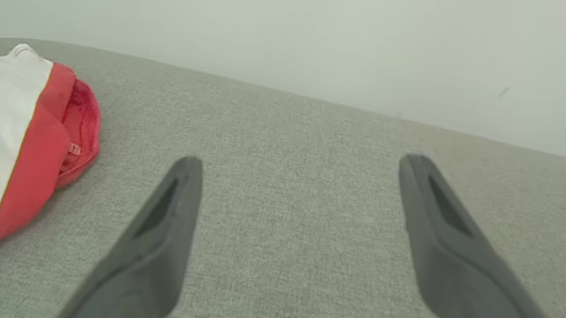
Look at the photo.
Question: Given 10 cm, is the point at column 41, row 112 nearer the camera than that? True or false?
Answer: False.

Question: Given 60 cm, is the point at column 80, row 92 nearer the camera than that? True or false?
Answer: True.

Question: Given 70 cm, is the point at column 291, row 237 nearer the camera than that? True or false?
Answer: True.

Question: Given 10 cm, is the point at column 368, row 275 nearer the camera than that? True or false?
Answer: False.

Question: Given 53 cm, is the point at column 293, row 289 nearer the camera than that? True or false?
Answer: True.

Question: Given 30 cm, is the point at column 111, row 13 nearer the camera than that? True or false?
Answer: False.

